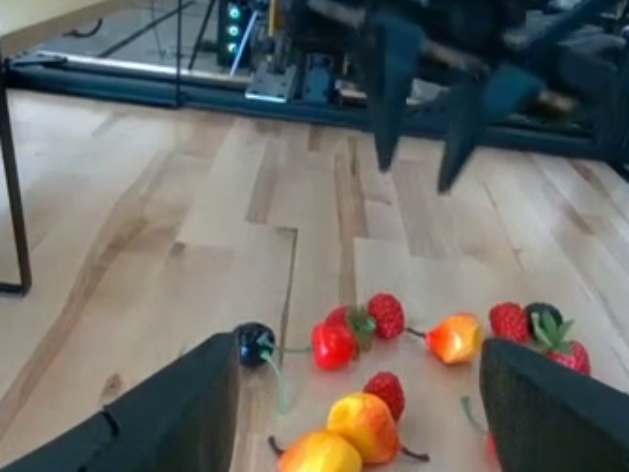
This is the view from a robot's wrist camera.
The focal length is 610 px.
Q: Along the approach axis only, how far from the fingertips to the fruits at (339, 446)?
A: 120 mm
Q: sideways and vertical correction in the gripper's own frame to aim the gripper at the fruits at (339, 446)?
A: right by 4 mm; down by 111 mm
